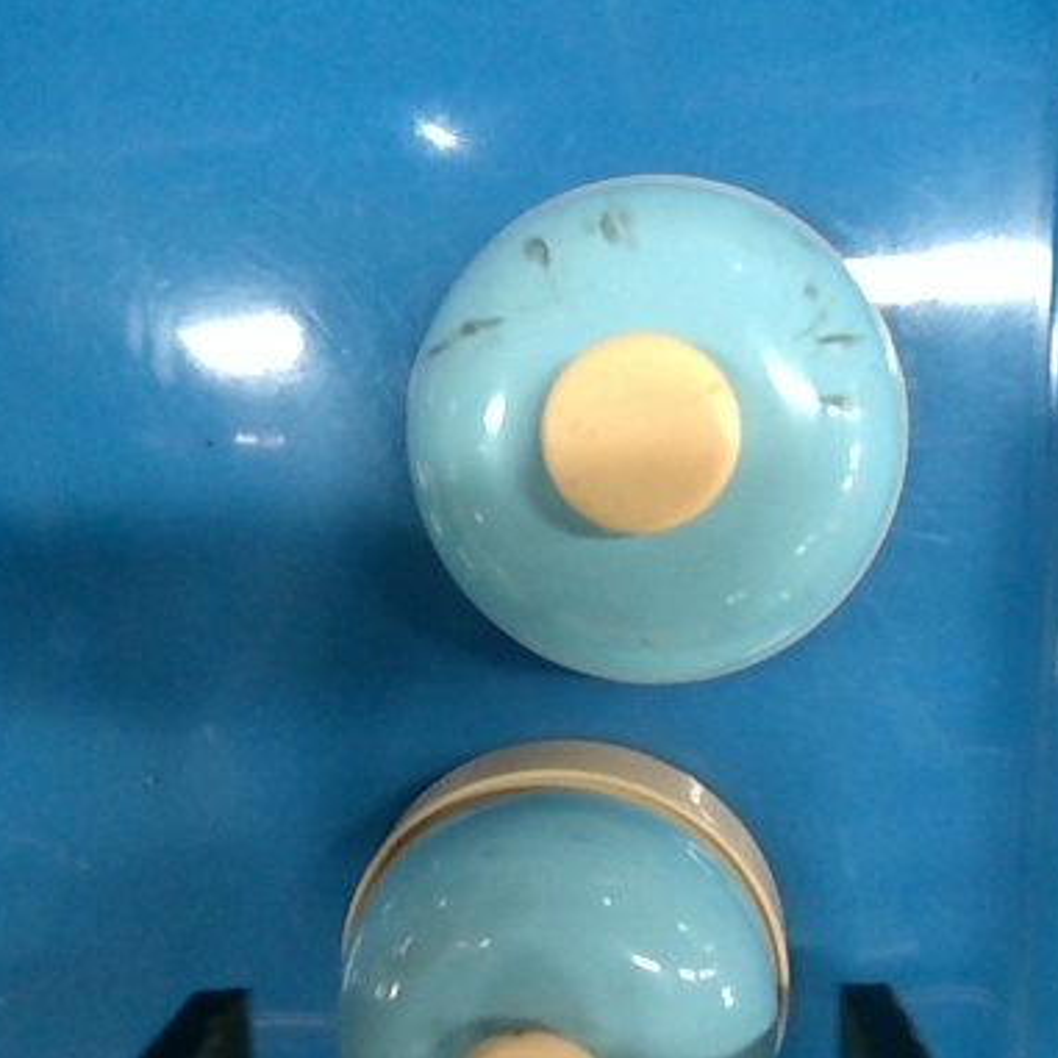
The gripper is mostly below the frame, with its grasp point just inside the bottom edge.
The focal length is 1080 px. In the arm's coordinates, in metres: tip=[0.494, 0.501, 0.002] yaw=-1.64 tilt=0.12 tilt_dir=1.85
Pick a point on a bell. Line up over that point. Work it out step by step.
Bell: pixel (567, 1017)
Going straight down, the gripper lands at: (543, 1011)
Gap right in the picture ≈ 0.009 m
Gap up in the picture ≈ 0.020 m
Picture right, in the arm's axes = (cos(yaw), sin(yaw)) = (cos(-1.64), sin(-1.64)) = (-0.069, -0.998)
Picture up, in the arm's axes = (-sin(yaw), cos(yaw)) = (0.998, -0.069)
Move = gap right * picture right + gap up * picture up = 0.009 * (-0.069, -0.998) + 0.020 * (0.998, -0.069) = (0.019, -0.010) m
Target = tip + move = (0.494, 0.501) + (0.019, -0.010) = (0.513, 0.491) m
Distance to move = sqrt(0.019^2 + (-0.010)^2) = 0.021 m
Lined up already (within 0.02 m)? 0.021 >= 0.02, so no
